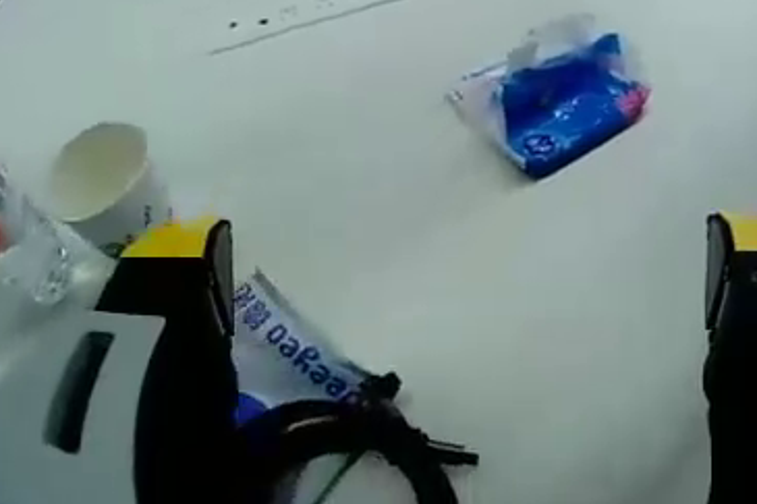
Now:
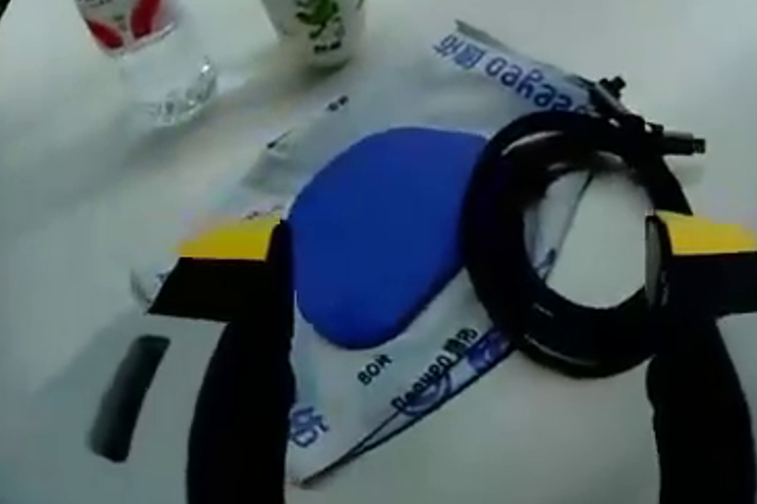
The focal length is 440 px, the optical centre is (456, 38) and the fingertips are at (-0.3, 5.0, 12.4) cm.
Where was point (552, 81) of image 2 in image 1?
[327, 363]
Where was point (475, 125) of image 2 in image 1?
[258, 389]
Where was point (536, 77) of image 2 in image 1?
[311, 355]
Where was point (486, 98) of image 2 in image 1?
[268, 363]
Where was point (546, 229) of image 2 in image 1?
[299, 495]
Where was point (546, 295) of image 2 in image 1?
out of view
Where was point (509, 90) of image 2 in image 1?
[286, 361]
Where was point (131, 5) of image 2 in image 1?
out of view
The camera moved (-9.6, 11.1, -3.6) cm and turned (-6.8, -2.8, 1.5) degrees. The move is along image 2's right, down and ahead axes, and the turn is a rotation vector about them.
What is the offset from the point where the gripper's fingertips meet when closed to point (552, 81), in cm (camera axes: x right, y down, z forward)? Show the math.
Same point in image 1: (327, 363)
Lens distortion: too large to triangulate
Estimated depth ≈ 21.2 cm
Right of the camera = (x - centre x) × depth / focal length = (552 - 456) × 21.2 / 440 = 4.6 cm
Down from the camera = (y - centre y) × depth / focal length = (81 - 38) × 21.2 / 440 = 2.1 cm
Offset = (right, down, depth) - fingertips = (4.6, 2.1, 21.2) - (-0.3, 5.0, 12.4) = (4.9, -2.9, 8.8) cm
Between the fingers? no
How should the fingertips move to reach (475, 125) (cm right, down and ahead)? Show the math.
Same point in image 1: (258, 389)
Lens distortion: too large to triangulate
Estimated depth ≈ 20.7 cm
Right of the camera = (x - centre x) × depth / focal length = (475 - 456) × 20.7 / 440 = 0.9 cm
Down from the camera = (y - centre y) × depth / focal length = (125 - 38) × 20.7 / 440 = 4.1 cm
Offset = (right, down, depth) - fingertips = (0.9, 4.1, 20.7) - (-0.3, 5.0, 12.4) = (1.2, -0.9, 8.3) cm
Between the fingers? no
